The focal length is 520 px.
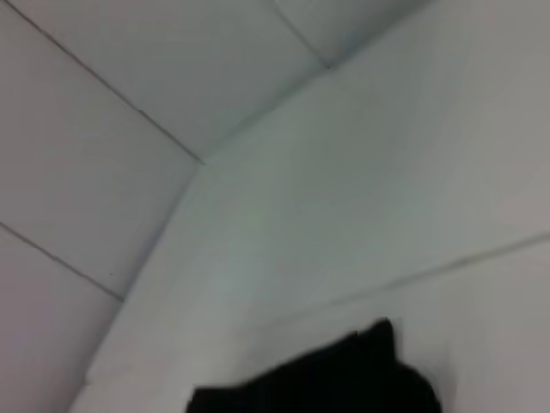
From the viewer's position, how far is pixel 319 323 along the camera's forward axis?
20.49 inches

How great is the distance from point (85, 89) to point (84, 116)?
2.36 inches

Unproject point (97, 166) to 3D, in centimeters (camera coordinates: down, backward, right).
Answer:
(-8.2, -104.4, -36.4)

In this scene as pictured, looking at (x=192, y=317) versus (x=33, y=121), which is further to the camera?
(x=33, y=121)

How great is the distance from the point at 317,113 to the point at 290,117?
0.108 metres

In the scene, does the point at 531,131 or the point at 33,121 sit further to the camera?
the point at 33,121

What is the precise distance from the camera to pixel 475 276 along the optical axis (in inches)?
16.05

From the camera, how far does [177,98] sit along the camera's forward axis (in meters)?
1.087

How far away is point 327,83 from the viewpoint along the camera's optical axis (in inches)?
40.29

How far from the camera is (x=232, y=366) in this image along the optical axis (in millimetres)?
594

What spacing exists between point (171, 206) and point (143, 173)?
0.301 feet

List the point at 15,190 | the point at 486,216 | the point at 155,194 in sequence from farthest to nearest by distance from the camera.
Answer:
the point at 155,194
the point at 15,190
the point at 486,216

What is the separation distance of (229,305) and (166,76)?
0.557m

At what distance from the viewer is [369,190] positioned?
0.624 meters

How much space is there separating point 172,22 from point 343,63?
33.3 cm

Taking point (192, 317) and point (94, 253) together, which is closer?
point (192, 317)

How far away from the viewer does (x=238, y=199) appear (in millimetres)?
981

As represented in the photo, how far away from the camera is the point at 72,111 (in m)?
1.039

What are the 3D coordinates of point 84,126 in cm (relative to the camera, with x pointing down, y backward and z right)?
(-16.2, -104.8, -39.1)

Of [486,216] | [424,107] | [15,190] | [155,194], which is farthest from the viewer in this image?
[155,194]

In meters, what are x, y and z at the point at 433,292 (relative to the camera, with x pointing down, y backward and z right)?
(0.069, -0.431, 0.126)

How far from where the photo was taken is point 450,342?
382mm

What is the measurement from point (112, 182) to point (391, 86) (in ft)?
1.927
